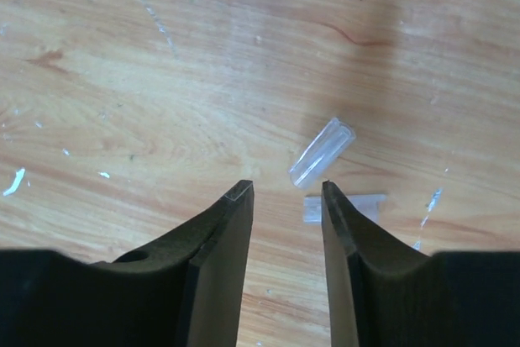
| the white scrap seen at (12, 189) left-right relation to gripper | Left. |
| the white scrap seen at (12, 189) forward distance from tips along the approach axis | 5 cm. |
